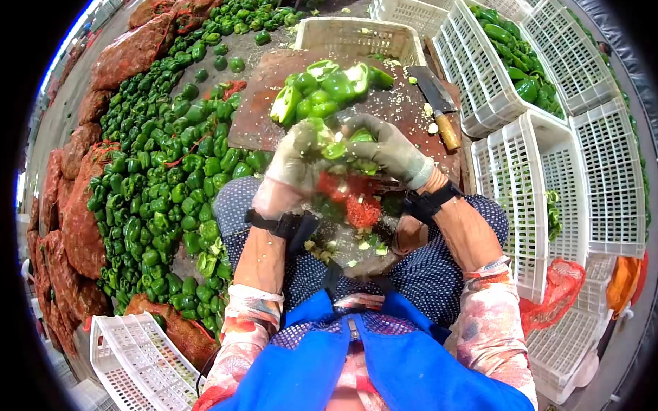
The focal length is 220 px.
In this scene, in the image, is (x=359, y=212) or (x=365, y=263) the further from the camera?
(x=365, y=263)

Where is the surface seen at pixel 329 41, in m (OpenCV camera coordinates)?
(-0.012, -0.569, 0.592)

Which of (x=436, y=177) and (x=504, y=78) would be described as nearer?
(x=436, y=177)

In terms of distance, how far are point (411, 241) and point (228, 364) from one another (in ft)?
1.809

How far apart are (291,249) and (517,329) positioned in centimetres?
35.3

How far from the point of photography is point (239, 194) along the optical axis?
318mm

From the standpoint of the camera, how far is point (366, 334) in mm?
215

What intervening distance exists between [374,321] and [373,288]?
12.4 cm

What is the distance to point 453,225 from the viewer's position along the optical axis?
265 mm

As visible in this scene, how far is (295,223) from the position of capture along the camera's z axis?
0.328m

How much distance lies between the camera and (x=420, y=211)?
0.307m

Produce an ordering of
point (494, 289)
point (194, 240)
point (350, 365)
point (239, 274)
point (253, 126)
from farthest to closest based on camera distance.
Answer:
1. point (194, 240)
2. point (253, 126)
3. point (239, 274)
4. point (494, 289)
5. point (350, 365)

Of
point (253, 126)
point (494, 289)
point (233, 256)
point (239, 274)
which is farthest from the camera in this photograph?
point (253, 126)

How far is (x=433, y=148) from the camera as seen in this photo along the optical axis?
1.383ft

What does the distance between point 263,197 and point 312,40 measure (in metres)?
0.647

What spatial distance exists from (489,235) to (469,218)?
0.040 m

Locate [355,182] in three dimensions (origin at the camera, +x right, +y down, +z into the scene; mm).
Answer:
(52, -45, 424)

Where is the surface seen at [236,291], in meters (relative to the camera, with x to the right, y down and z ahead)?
(-0.144, 0.128, 0.290)

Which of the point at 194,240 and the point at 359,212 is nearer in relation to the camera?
the point at 359,212

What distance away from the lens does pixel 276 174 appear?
28.5 centimetres

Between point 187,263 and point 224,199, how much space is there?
606 millimetres

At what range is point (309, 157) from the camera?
1.037 ft

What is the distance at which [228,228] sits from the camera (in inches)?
12.51
